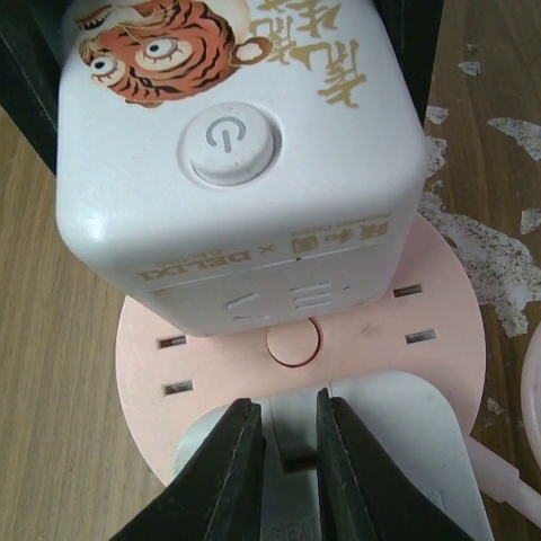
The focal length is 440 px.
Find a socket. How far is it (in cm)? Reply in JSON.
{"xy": [420, 331], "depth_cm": 11.7}
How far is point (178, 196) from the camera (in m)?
0.062
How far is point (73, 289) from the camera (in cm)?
17.5
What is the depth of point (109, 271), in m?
0.066
